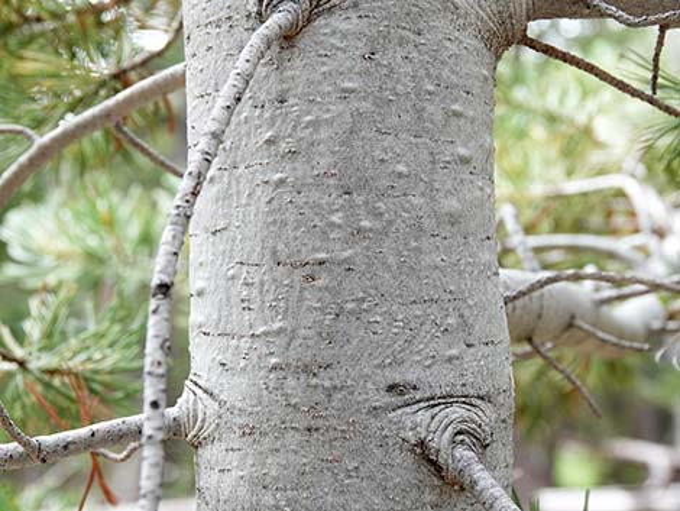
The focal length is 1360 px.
The span of the knot on trunk at (446,430) from edge to edge is 6 centimetres.
From where the picture was taken, the knot on trunk at (446,430) is about 95 centimetres away.
